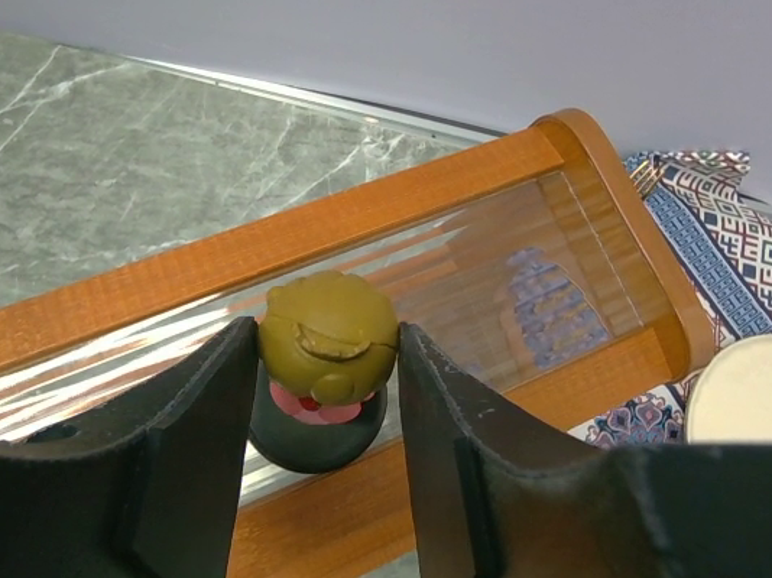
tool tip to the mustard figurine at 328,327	0.010 meters.
